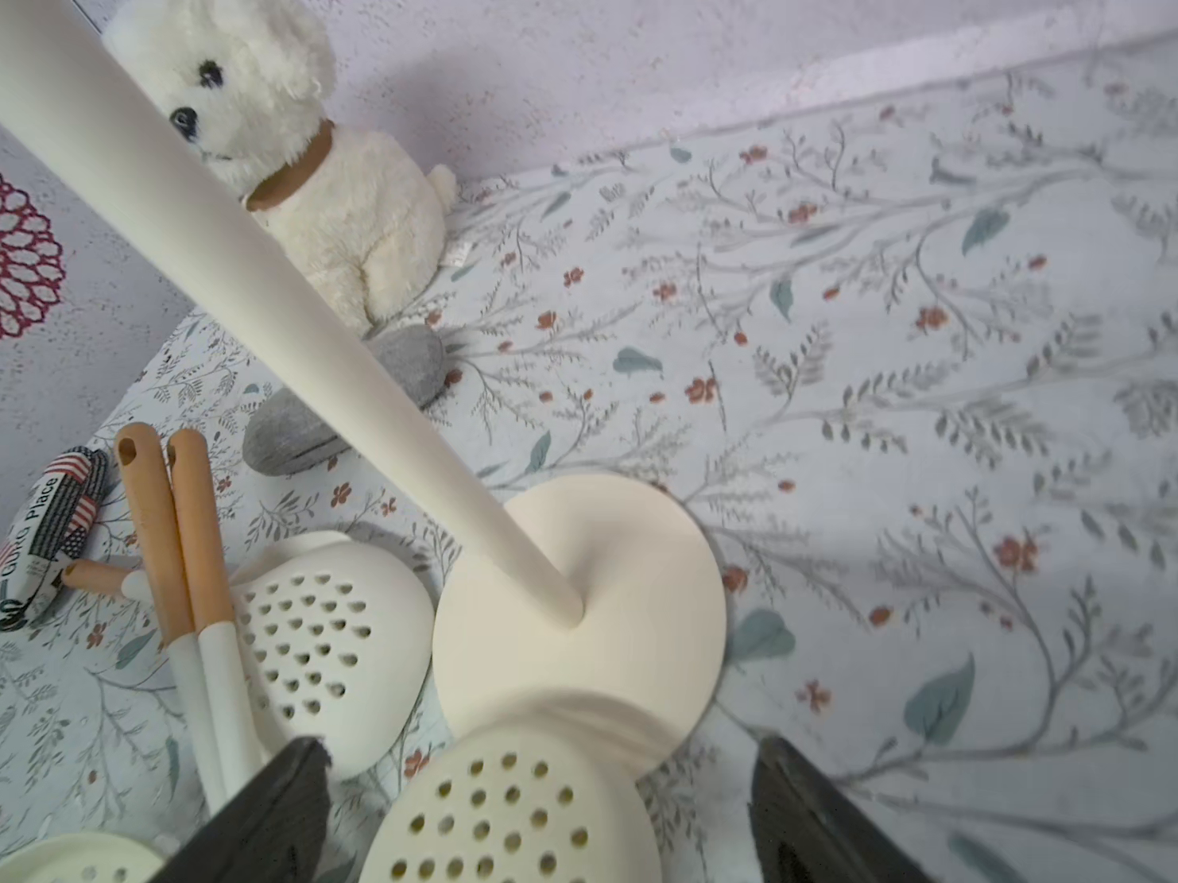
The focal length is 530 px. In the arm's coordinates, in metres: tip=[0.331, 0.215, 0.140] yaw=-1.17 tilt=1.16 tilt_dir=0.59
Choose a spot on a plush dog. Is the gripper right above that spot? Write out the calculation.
Plush dog: pixel (234, 67)
Where the gripper would land: (687, 840)
Error right in the image ≈ -0.172 m
Error up in the image ≈ 0.350 m
Image right, in the arm's axes = (cos(yaw), sin(yaw)) = (cos(-1.17), sin(-1.17)) = (0.390, -0.921)
Image up, in the arm's axes = (-sin(yaw), cos(yaw)) = (0.921, 0.390)
Move = error right × image right + error up × image up = -0.172 × (0.390, -0.921) + 0.350 × (0.921, 0.390) = (0.255, 0.295) m
Goal = tip + move = (0.331, 0.215) + (0.255, 0.295) = (0.586, 0.510) m
Distance to move = √(0.255² + 0.295²) = 0.390 m
Lined up (within 0.02 m)? 0.390 ≥ 0.02, so no
